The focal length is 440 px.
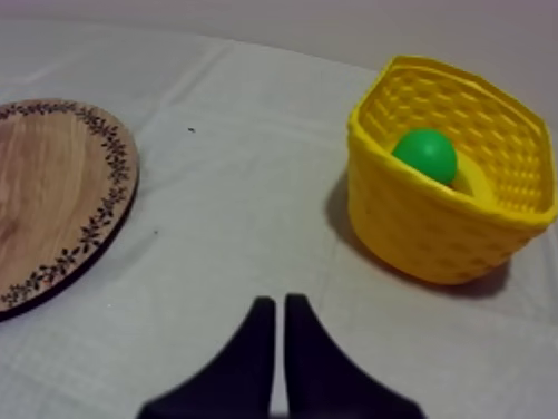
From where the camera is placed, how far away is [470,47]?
1.814ft

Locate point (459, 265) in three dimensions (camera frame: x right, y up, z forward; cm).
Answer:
(13.9, -4.4, 31.2)

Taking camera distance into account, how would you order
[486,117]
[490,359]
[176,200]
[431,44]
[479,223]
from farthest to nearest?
[431,44], [486,117], [176,200], [490,359], [479,223]

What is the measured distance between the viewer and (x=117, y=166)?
0.39 metres

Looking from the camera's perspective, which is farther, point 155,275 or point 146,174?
point 146,174

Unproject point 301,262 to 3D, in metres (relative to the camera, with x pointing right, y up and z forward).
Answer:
(0.018, -0.042, 0.347)

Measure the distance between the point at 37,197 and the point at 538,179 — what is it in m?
0.46

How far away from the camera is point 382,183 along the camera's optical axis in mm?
296

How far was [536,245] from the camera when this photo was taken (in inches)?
15.42

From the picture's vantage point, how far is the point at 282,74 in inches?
22.32

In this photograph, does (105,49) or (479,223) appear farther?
(105,49)

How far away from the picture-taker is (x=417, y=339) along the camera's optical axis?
0.30 meters

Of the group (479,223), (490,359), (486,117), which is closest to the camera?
(479,223)

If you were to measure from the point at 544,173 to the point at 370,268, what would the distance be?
0.18 m

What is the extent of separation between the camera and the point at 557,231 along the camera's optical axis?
16.17 inches

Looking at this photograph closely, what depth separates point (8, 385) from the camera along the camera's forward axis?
0.24 metres

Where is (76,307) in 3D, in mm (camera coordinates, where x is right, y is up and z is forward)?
(-151, -72, 291)

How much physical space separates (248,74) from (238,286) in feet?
1.09

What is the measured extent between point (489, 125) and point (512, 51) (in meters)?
0.21

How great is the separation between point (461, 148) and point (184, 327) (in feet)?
1.15

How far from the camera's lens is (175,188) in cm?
39.0

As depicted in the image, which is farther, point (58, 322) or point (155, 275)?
point (155, 275)

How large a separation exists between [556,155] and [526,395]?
39.7 cm
